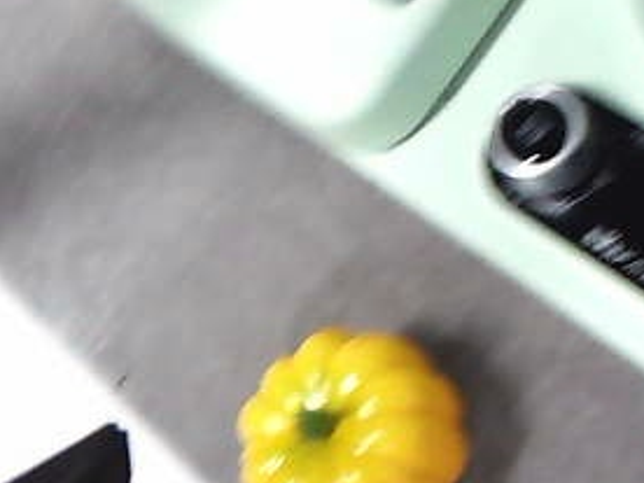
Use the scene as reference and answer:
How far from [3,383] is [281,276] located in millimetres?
149

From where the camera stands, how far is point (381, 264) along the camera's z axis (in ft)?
1.44

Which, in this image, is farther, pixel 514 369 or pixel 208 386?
pixel 208 386

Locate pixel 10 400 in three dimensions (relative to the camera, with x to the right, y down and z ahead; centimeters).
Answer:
(-14.2, 7.3, 51.4)

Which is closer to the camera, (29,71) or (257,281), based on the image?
(257,281)

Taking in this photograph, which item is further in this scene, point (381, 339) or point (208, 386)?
point (208, 386)

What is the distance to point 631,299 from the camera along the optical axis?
326mm

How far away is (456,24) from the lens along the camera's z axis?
0.37m

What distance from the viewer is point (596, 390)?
0.38 m

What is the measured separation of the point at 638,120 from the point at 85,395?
0.923 feet

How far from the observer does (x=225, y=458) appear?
448 millimetres

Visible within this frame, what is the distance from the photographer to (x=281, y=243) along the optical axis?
46.8 cm

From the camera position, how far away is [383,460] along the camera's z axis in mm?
357

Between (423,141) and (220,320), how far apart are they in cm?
13.9

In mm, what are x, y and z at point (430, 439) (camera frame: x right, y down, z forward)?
(37, 68, 362)

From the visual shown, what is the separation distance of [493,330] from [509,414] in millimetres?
34

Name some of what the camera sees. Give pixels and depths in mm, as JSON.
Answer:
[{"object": "yellow-orange pumpkin", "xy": [353, 442], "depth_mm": 361}]

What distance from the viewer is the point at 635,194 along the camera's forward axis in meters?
0.34
